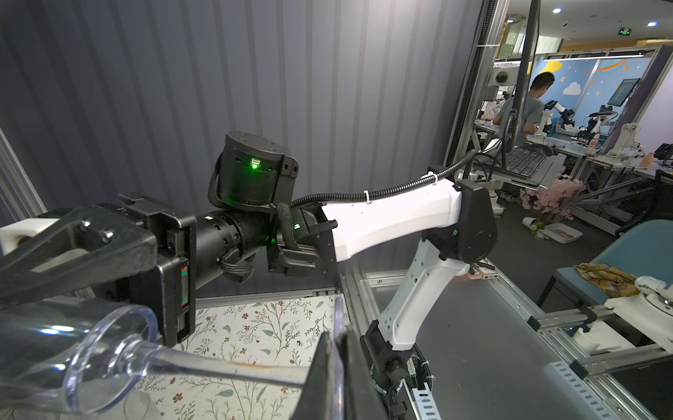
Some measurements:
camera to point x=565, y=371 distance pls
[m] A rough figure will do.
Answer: 0.56 m
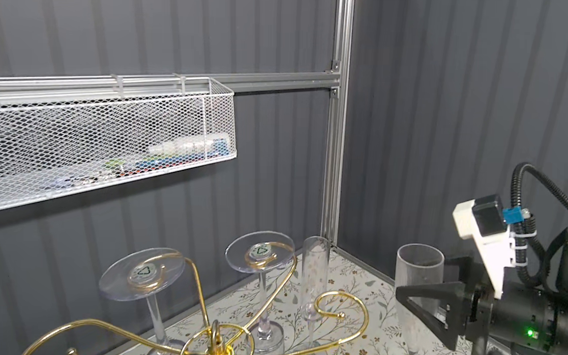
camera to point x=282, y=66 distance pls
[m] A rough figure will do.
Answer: 0.80 m
